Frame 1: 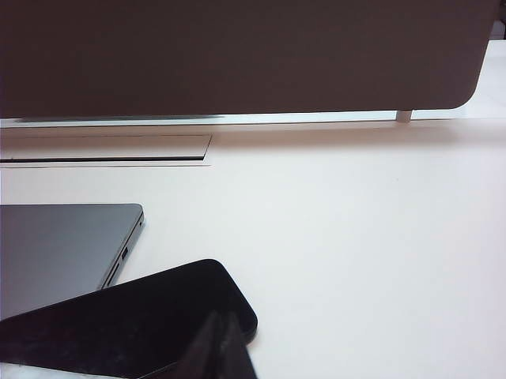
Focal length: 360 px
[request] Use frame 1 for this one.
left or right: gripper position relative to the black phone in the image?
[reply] right
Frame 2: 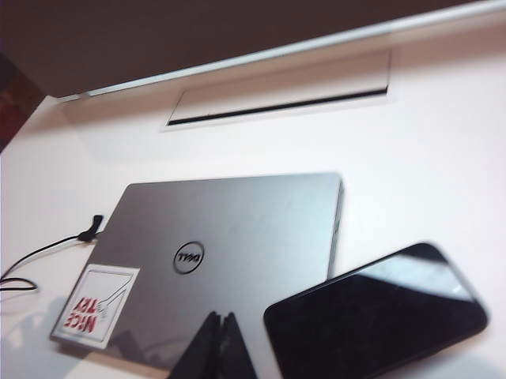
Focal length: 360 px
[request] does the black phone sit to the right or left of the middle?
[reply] right
